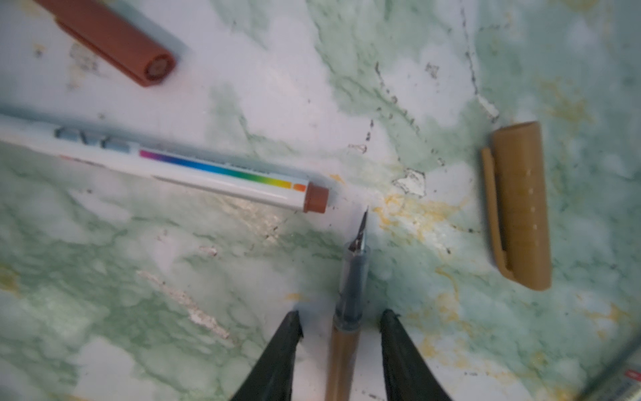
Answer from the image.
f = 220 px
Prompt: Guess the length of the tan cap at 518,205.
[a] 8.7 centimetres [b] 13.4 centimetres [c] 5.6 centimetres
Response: c

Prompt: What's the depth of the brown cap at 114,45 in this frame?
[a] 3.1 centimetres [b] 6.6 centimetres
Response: b

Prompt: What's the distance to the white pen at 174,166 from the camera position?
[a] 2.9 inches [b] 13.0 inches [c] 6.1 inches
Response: a

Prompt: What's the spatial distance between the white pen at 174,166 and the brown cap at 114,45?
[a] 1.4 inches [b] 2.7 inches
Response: a

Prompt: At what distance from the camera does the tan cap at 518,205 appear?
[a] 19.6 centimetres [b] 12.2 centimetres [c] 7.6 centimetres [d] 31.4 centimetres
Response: c

